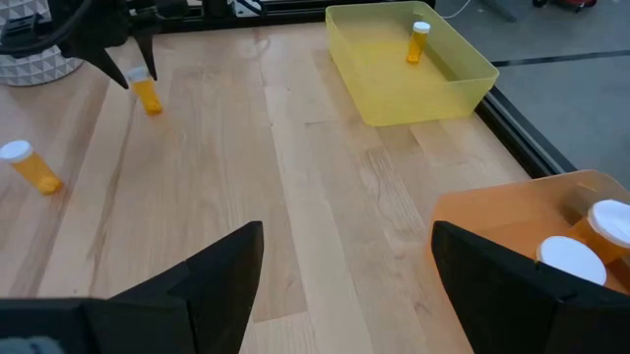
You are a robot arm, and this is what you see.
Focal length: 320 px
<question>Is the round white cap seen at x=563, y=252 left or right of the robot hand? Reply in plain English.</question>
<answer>To bring the tool in line with the round white cap seen at x=563, y=252, nudge it right.</answer>
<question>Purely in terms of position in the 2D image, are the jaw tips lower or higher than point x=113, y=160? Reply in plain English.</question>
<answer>The jaw tips are lower in the 2D image.</answer>
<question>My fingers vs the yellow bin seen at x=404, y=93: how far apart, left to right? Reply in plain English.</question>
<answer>Seen from the wrist camera, the yellow bin is offset from the fingertips by 0.10m to the right.</answer>
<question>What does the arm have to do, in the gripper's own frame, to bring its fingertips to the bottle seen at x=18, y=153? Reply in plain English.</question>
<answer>In the gripper frame, the offset from the fingertips to the bottle seen at x=18, y=153 is 0.31m to the left, 0.03m down and 0.20m forward.</answer>
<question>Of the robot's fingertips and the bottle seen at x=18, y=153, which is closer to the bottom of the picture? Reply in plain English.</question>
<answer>The robot's fingertips are closer to the bottom edge than the bottle seen at x=18, y=153.</answer>
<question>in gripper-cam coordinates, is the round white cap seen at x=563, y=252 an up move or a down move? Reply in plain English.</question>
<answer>In image space, the end effector points at the round white cap seen at x=563, y=252 after moving down.</answer>
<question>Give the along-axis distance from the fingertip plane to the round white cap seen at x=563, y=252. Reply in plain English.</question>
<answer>Looking down the gripper's axis, the fingertips are behind the round white cap seen at x=563, y=252 by 0.12m.</answer>
